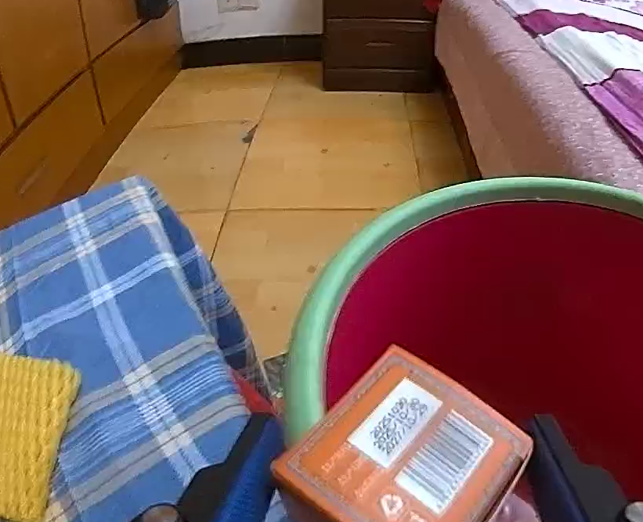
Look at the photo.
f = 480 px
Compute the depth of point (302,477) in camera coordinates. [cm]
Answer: Somewhere near 8.1 centimeters.
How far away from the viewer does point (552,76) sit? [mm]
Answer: The camera is 741 millimeters from point (552,76).
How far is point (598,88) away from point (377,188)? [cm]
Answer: Around 69.4 centimeters.
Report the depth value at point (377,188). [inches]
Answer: Maybe 50.2 inches.
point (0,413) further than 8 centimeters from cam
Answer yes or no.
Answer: yes
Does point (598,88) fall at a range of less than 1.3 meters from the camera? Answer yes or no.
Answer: yes
